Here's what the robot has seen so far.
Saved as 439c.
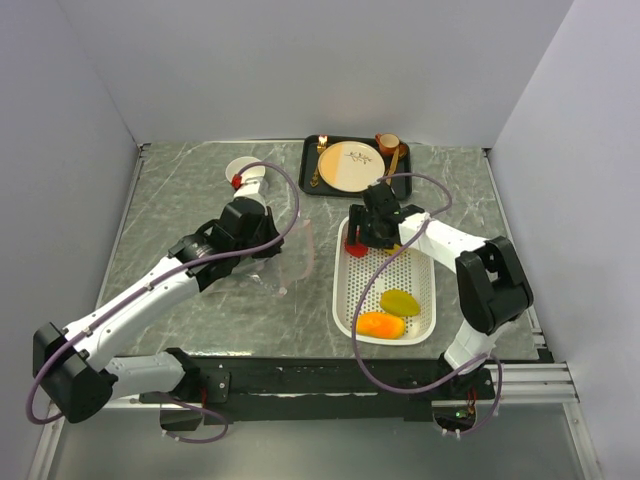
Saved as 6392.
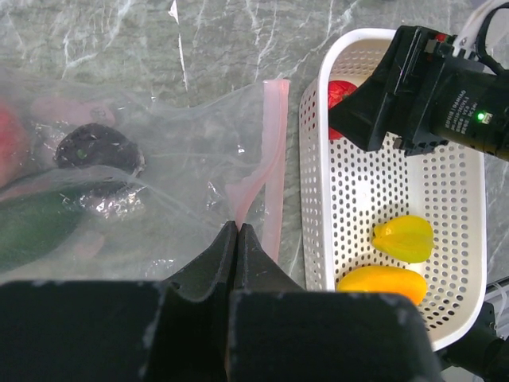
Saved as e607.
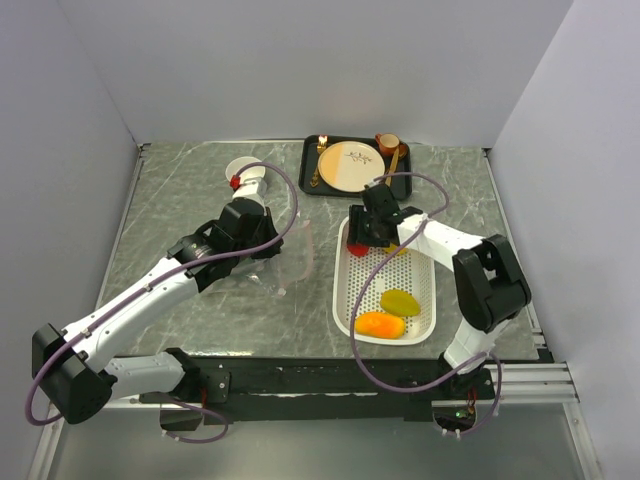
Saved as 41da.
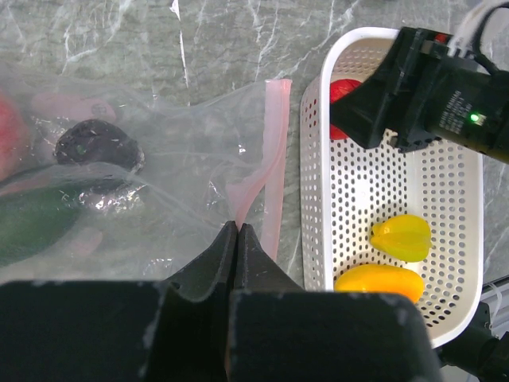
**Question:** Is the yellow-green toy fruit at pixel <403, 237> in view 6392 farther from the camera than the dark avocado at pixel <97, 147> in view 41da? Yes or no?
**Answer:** yes

